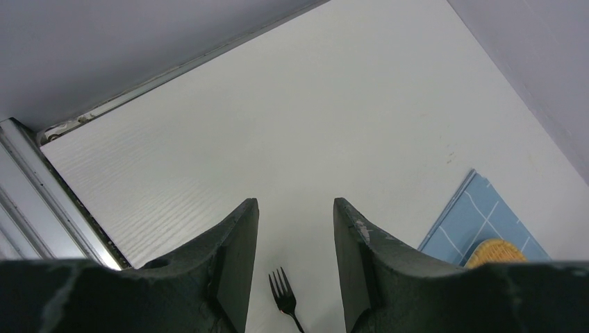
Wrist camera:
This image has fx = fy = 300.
The fork near (283, 294) lies, in relation to the square blue cloth near (477, 218), on the left side of it in the image.
In this photo, the way the fork near (283, 294) must go, left or right, to reach the woven plate near (496, 250) is right.
The vertical direction in the picture that takes the fork near (283, 294) to the square blue cloth near (477, 218) is up.
